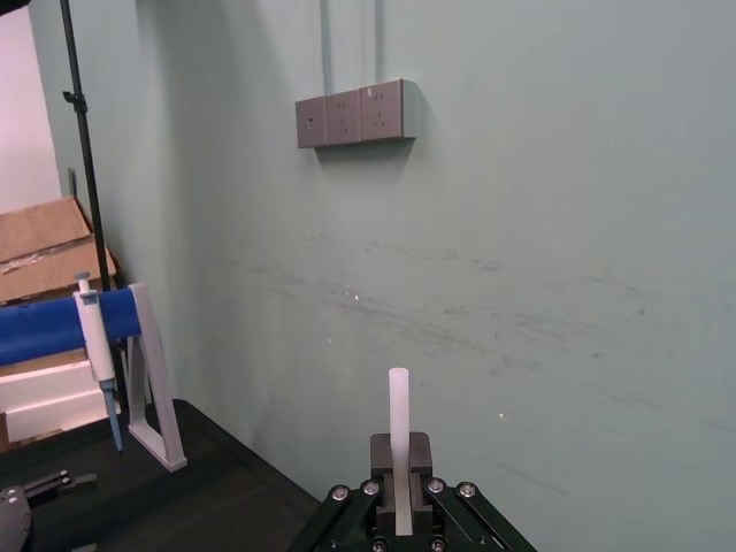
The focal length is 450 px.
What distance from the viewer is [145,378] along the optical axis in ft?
2.441

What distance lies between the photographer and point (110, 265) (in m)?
1.771

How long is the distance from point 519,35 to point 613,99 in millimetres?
155

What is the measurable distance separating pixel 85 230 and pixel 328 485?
128.5 centimetres

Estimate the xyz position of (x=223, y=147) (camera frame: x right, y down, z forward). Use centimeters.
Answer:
(-37.4, -34.1, 113.6)

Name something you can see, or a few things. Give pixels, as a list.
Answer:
- rod (399, 420)

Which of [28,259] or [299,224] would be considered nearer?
[299,224]

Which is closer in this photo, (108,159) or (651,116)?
(651,116)

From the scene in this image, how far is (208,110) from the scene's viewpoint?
1154 millimetres

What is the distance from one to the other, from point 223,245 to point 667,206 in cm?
102.7

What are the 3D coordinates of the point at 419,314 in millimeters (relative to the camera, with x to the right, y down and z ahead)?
(81, 54, 787)

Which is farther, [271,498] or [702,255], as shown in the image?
[271,498]

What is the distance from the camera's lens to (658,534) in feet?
1.877

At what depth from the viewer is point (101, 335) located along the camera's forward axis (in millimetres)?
596

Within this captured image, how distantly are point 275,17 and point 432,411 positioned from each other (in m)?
0.833

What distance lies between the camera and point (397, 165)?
0.763 meters

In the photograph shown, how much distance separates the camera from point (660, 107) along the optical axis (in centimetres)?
49.6

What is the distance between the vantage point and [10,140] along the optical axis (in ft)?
7.014
